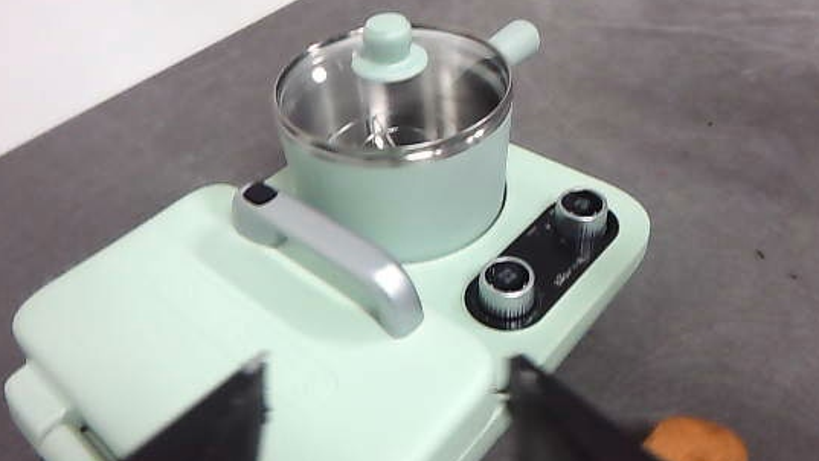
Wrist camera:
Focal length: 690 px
From the fingertips, the distance to the potato comes to 31.9 centimetres.
The small mint-green steamer lies roughly 28.8 centimetres from the fingertips.
From the hand's current position, the chrome handle is to the left.
In camera coordinates, the chrome handle has a depth of 37.6 centimetres.
